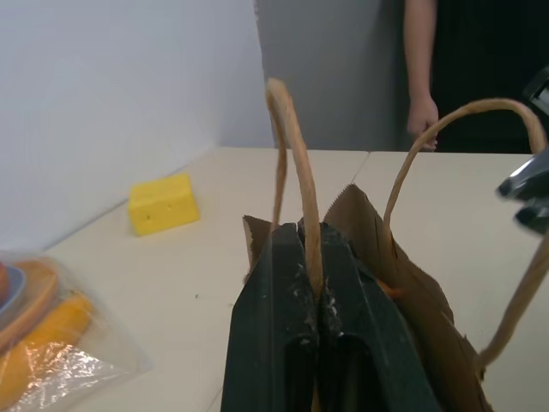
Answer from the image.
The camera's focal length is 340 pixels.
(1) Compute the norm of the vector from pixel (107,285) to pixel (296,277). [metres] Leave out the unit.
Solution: 0.410
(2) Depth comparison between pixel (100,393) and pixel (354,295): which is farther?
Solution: pixel (100,393)
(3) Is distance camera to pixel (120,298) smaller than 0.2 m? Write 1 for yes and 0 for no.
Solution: 0
